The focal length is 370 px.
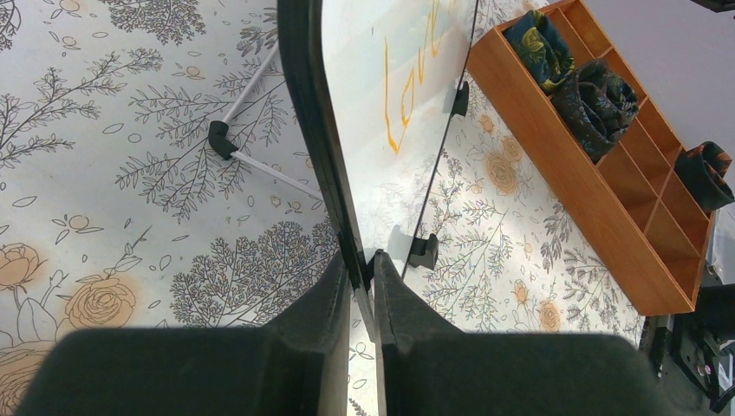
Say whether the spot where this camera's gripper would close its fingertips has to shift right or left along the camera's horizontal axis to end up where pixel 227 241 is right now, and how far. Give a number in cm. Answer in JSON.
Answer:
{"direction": "left", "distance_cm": 8.1}

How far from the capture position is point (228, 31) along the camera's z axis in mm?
268

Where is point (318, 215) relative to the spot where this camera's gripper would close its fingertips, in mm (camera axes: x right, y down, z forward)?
(-32, -16, 103)

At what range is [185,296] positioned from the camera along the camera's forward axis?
0.197 meters

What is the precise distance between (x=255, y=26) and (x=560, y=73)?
0.313 metres

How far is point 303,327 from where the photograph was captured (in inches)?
2.96

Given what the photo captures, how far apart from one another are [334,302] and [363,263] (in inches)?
1.33

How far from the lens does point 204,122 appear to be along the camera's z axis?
23.5cm

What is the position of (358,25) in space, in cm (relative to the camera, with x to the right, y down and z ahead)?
(-0.2, -4.1, 8.2)

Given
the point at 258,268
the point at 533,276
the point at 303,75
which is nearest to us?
the point at 303,75

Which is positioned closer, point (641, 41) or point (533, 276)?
point (533, 276)

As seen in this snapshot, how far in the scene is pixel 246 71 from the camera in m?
0.264

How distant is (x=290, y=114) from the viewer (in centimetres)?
26.9

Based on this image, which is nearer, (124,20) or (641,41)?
(124,20)

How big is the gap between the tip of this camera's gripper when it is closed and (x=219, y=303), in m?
0.102

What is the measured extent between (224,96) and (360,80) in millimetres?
191

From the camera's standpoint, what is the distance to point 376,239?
5.61 inches

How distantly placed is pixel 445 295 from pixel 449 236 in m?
0.050

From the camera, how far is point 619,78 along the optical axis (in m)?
0.421

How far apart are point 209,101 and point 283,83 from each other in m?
0.058

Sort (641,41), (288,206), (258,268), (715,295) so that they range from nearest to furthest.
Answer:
(258,268) < (288,206) < (715,295) < (641,41)

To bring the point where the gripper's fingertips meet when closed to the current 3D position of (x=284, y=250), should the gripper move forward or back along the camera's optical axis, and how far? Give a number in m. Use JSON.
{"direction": "forward", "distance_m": 0.083}

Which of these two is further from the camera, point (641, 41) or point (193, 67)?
point (641, 41)

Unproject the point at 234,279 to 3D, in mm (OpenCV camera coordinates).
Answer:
(-77, 39, 212)

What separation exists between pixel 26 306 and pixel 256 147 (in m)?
0.142

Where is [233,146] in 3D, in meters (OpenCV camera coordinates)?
(-0.085, -0.041, 0.233)

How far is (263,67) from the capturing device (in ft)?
0.886
